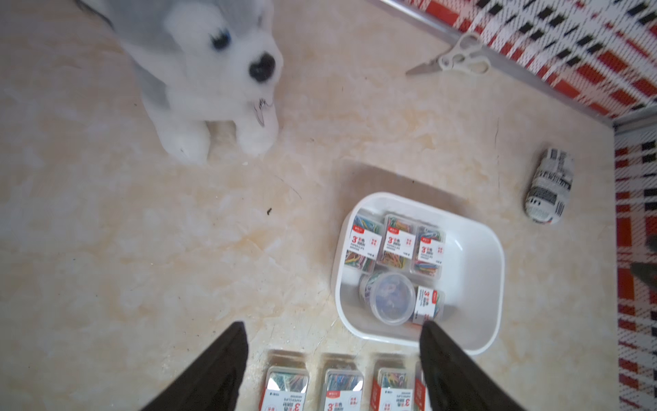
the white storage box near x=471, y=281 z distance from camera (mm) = 369
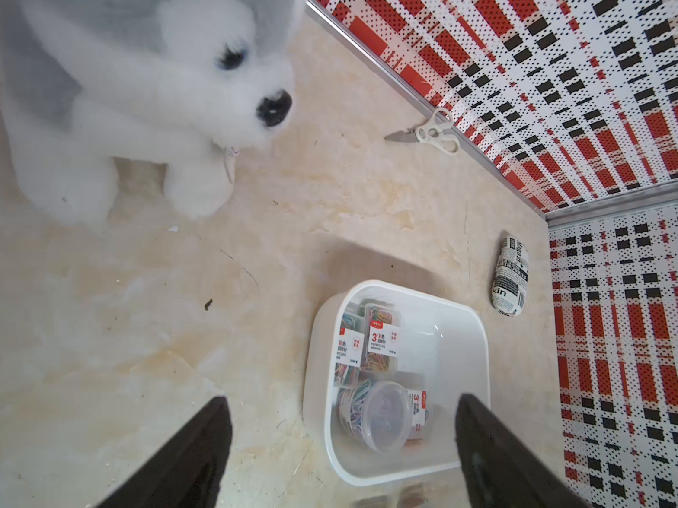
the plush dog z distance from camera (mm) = 107
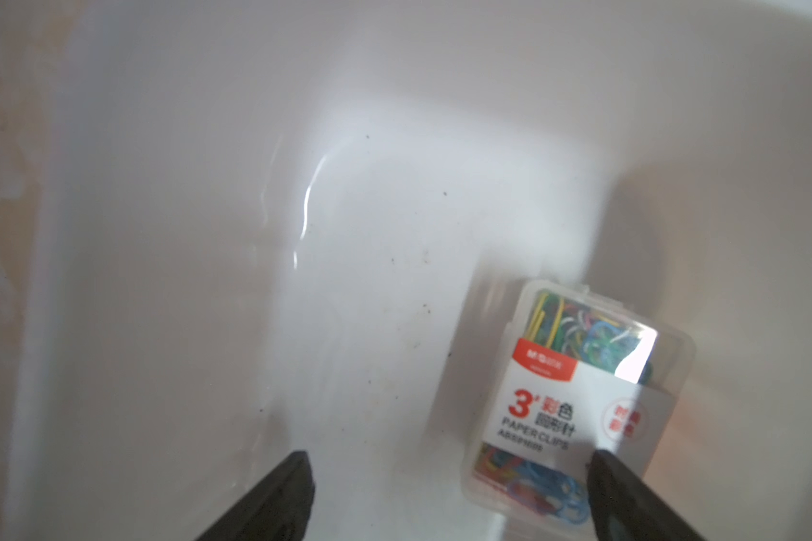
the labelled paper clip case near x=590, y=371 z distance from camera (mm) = 89
